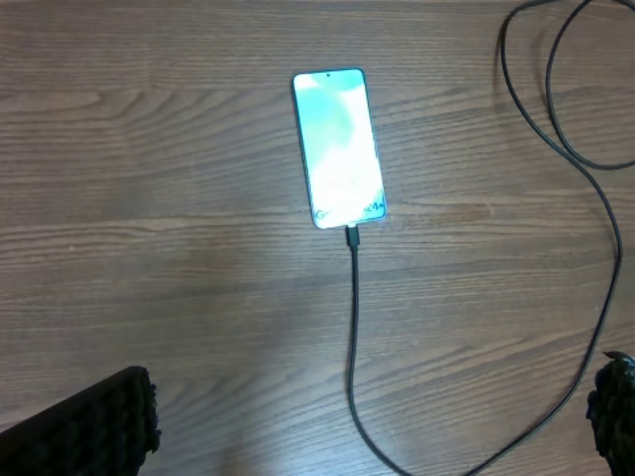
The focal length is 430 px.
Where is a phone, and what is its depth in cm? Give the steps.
Position in the image: (330, 91)
Edges: (327, 72), (351, 223)
Apparent span = sqrt((351 - 327)^2 + (223 - 72)^2) = 153 px
Physical span: about 15.6 cm
Distance from the camera = focal length * physical span / apparent span = 430 * 15.6 / 153 = 43.8 cm
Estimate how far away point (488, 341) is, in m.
0.478
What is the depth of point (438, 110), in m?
0.468
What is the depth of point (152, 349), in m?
0.412
